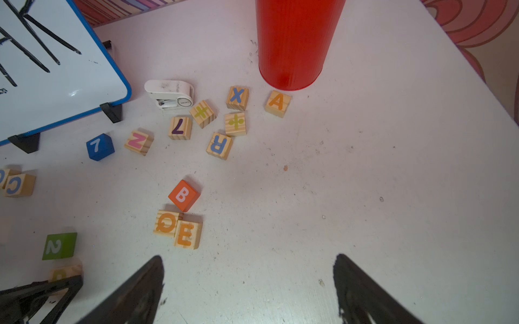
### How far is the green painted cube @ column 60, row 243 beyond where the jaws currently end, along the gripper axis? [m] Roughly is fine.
0.11 m.

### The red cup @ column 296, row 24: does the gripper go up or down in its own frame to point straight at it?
Up.

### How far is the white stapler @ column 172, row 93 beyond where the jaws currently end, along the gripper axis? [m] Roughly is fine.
0.23 m.

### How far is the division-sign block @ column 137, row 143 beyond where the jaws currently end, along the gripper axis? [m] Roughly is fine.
0.20 m.

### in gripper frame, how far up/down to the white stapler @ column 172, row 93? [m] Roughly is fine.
Up: 0.05 m.

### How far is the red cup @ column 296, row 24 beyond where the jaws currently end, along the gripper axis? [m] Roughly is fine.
0.18 m.

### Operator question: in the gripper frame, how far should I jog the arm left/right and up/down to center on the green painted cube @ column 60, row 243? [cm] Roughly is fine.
Left: 26 cm and down: 11 cm.

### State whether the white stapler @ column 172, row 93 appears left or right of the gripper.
Left.

